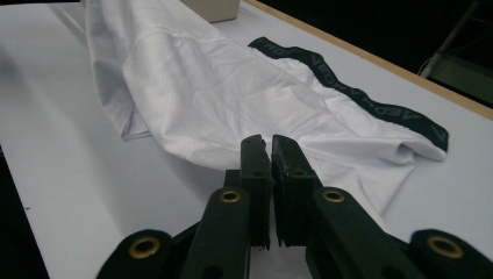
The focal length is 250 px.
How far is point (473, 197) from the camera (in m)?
0.246
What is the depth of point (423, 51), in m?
1.511
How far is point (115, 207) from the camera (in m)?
0.183
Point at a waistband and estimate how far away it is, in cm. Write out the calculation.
Location: (359, 97)
Opposite edges: (261, 37), (448, 142)
Span in pixels = sqrt((448 - 261)^2 + (142 - 37)^2) = 214 px
True span ≈ 29.4 cm
Distance = focal length * true span / span in pixels = 250 * 29.4 / 214 = 34.3 cm
